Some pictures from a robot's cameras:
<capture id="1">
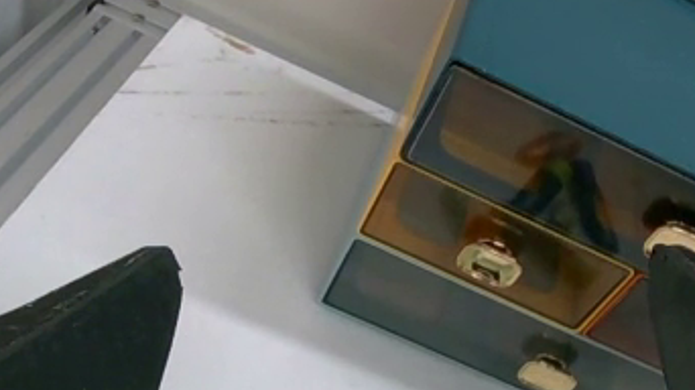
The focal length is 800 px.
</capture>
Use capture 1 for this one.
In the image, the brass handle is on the right.
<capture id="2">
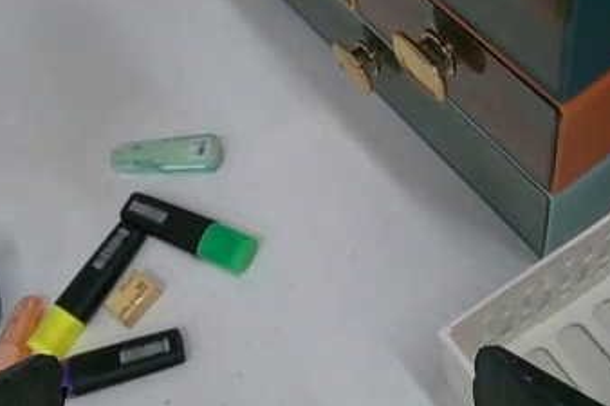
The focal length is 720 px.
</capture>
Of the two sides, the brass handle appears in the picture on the right.
